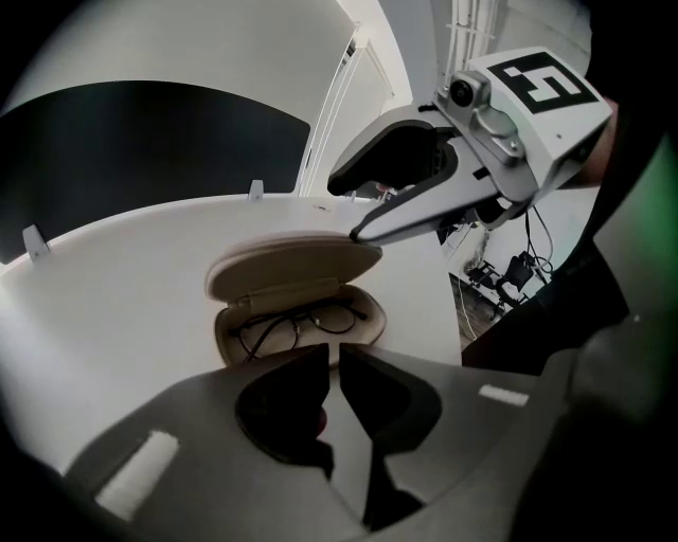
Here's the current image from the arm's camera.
Relative to the camera, is point x=302, y=254 nearer than point x=436, y=254?
(1) Yes
(2) No
(1) Yes
please estimate depth for point x=331, y=328
(1) 15 centimeters
(2) 25 centimeters
(3) 42 centimeters
(1) 15 centimeters
From the camera's point of view, is point x=280, y=169 more than 20 centimeters away?
(1) No
(2) Yes
(2) Yes
Give the 3D distance separating point x=302, y=254 and point x=410, y=220.
(1) 10 centimeters
(2) 15 centimeters
(3) 7 centimeters
(3) 7 centimeters
What's the distance to point x=410, y=220 from the camera position?
(1) 5 centimeters
(2) 9 centimeters
(2) 9 centimeters
what depth is point x=448, y=348 at
(1) 48 centimeters
(2) 73 centimeters
(3) 31 centimeters
(4) 20 centimeters
(4) 20 centimeters
